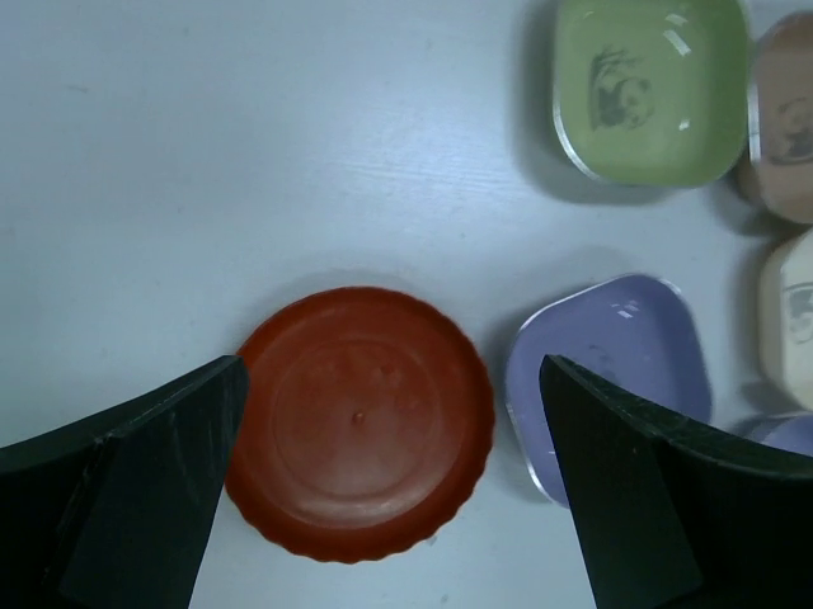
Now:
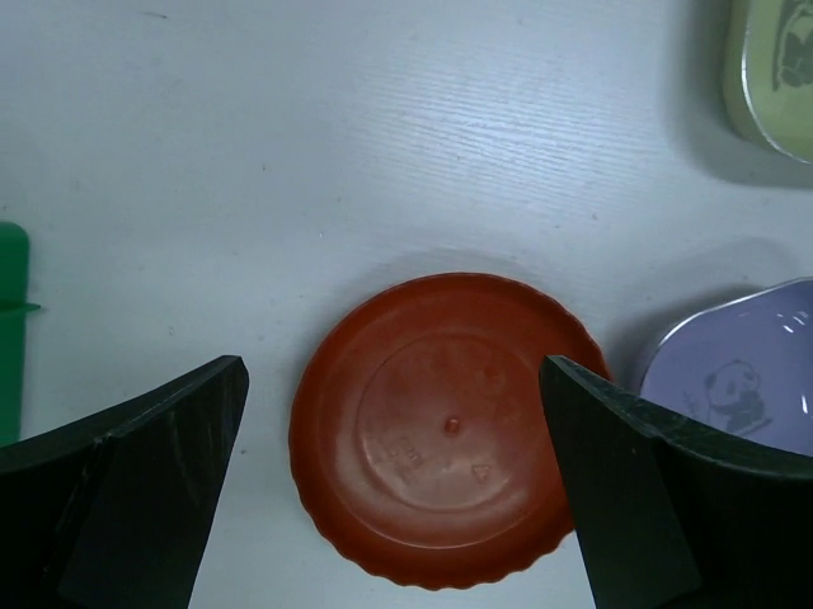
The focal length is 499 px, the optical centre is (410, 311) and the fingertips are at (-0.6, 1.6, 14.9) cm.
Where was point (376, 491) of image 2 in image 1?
[295, 483]
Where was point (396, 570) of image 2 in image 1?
[317, 549]
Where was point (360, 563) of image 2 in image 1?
[283, 545]
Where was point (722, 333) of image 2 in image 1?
[567, 321]
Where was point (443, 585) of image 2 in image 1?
[359, 559]
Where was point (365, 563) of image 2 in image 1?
[288, 545]
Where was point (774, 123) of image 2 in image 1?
[594, 156]
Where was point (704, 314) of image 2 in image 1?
[550, 306]
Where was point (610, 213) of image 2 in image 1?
[475, 232]
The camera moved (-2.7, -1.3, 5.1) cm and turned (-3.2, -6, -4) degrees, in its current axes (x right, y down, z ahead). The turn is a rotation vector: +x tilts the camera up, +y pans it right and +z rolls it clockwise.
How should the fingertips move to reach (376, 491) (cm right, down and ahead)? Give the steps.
Match in image 1: (295, 483)
Lens distortion: small
Corrected for the turn = (295, 483) rotated by (3.2, 6, 4) degrees = (340, 443)
Shift in y = 443 − 491 = -48 px
Pixels from centre = 443 − 311 = 132 px
Depth = (focal length × move down − pixels from centre × move ahead) / shift = (499 × (-1.3) − 132 × 5.1) / (-48) = (-648.7 − 673.2) / (-48) = -1321.9 / (-48) = 27.5 cm
Right of the camera = (x − centre x) × depth / focal length = (376 − 410) × 27.5 / 499 = -1.9 cm
Down from the camera = (y − centre y) × depth / focal length = (491 − 311) × 27.5 / 499 = 9.9 cm
Offset = (right, down, depth) − fingertips = (-1.9, 9.9, 27.5) − (-0.6, 1.6, 14.9) = (-1.3, 8.3, 12.6) cm
Would closing now pinch that exact spot? no
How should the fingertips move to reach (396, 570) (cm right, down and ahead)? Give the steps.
Match in image 1: (317, 549)
Lens distortion: small
Corrected for the turn = (317, 549) rotated by (3.2, 6, 4) degrees = (357, 507)
Shift in y = 507 − 570 = -63 px
Pixels from centre = 507 − 311 = 196 px
Depth = (focal length × move down − pixels from centre × move ahead) / shift = (499 × (-1.3) − 196 × 5.1) / (-63) = (-648.7 − 999.6) / (-63) = -1648.3 / (-63) = 26.2 cm
Right of the camera = (x − centre x) × depth / focal length = (396 − 410) × 26.2 / 499 = -0.7 cm
Down from the camera = (y − centre y) × depth / focal length = (570 − 311) × 26.2 / 499 = 13.6 cm
Offset = (right, down, depth) − fingertips = (-0.7, 13.6, 26.2) − (-0.6, 1.6, 14.9) = (-0.1, 12.0, 11.3) cm
Would closing now pinch that exact spot? no
